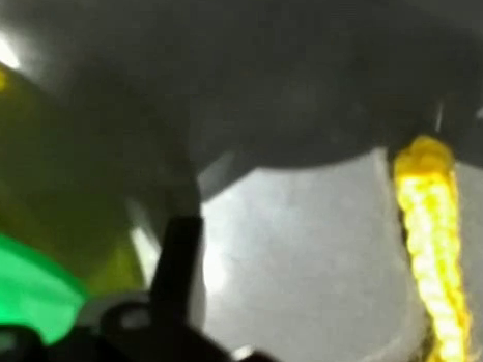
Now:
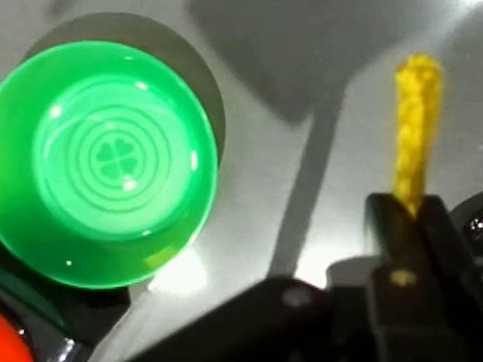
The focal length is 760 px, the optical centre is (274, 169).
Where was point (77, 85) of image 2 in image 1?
out of view
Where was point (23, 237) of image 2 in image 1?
out of view
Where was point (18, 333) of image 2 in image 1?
out of view
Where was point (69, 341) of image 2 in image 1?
out of view
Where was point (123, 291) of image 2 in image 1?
out of view
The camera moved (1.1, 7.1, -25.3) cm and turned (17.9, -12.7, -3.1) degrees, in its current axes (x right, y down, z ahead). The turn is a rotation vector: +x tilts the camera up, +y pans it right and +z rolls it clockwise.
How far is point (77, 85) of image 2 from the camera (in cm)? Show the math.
In image 1: out of view, so can't triangulate
Estimated depth ≈ 38.9 cm
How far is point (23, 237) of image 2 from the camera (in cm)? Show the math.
In image 1: out of view, so can't triangulate
Estimated depth ≈ 37.5 cm
